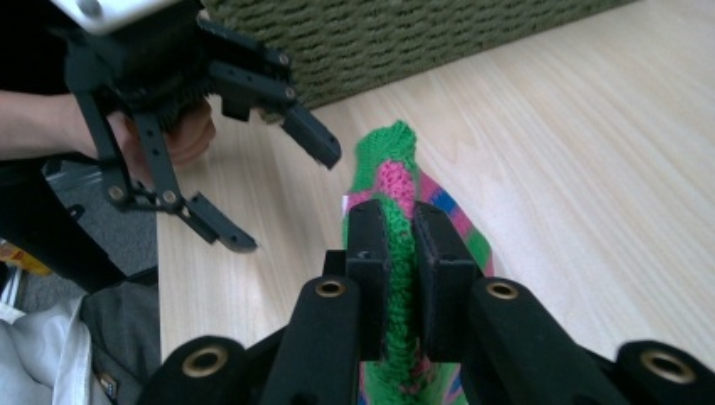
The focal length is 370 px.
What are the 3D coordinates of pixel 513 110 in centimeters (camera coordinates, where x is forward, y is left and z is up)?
(29.6, -12.8, 7.5)

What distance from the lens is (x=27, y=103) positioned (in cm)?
23.1

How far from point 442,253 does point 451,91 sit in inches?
10.69

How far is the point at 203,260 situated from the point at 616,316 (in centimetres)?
27.0

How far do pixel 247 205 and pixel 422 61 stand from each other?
19.7cm

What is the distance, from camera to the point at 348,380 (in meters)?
0.050

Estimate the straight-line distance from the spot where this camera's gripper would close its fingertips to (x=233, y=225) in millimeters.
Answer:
99

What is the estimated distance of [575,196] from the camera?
0.814 feet

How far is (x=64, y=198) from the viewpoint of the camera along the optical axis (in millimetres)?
1271

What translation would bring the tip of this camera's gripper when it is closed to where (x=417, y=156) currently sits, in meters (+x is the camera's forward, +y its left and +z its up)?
(0.177, -0.039, 0.046)

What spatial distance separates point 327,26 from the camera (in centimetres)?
27.5

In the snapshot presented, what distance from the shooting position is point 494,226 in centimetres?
24.7

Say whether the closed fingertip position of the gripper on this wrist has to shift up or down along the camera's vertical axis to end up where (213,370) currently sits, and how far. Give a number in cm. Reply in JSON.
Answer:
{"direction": "down", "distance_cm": 1.7}

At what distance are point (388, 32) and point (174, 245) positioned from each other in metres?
0.238

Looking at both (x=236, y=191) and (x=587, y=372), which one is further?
(x=236, y=191)

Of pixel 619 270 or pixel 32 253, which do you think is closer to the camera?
pixel 619 270

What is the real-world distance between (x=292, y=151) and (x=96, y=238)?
1.154 m

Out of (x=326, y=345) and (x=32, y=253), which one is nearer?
(x=326, y=345)

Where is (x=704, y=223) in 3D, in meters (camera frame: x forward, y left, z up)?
(0.225, -0.215, -0.012)

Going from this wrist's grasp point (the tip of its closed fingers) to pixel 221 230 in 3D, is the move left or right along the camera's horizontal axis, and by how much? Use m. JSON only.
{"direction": "left", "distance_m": 0.075}

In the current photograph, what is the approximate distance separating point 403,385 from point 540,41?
0.347 m

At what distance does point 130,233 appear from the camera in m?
1.145

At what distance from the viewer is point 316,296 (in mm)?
69

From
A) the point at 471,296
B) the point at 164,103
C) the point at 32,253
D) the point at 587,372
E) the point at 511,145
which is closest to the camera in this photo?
the point at 587,372

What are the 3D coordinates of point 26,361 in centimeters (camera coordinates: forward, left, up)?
(32.1, 29.1, -14.0)

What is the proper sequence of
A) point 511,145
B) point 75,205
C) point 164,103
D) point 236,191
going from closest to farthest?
point 164,103
point 511,145
point 236,191
point 75,205

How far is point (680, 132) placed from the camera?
25.9 cm
